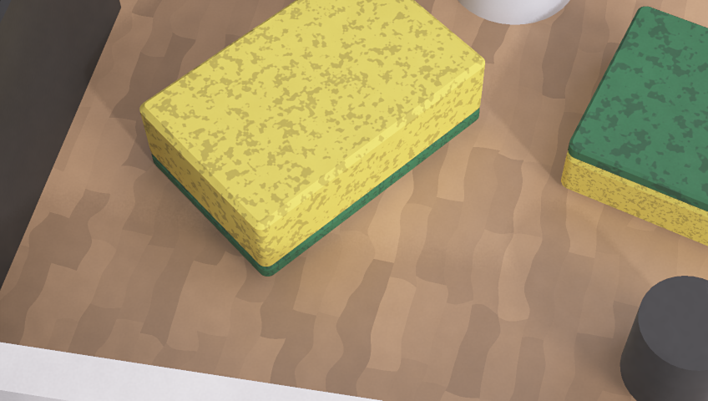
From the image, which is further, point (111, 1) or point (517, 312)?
point (111, 1)

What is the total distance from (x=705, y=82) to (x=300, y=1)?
0.14m

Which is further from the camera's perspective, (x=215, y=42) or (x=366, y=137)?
(x=215, y=42)

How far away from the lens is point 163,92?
1.436 feet

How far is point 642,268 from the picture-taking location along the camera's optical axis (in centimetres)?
43.8

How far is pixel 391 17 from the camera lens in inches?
17.85

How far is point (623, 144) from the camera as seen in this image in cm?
43.3

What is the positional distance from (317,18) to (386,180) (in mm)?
62

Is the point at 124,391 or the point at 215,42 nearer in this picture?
the point at 124,391

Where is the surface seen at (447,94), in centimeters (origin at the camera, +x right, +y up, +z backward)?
(3.2, 3.6, -43.8)

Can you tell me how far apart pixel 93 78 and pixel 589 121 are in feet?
0.60

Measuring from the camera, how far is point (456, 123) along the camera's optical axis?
45.9 cm

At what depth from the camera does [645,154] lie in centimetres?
43.1

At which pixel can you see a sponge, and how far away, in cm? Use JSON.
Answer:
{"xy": [311, 119], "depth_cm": 43.1}

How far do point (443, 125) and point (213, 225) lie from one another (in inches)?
3.46

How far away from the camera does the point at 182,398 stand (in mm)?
334

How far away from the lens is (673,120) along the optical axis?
1.437ft

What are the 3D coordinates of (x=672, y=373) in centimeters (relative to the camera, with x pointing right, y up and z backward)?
(9.5, -5.2, -38.5)
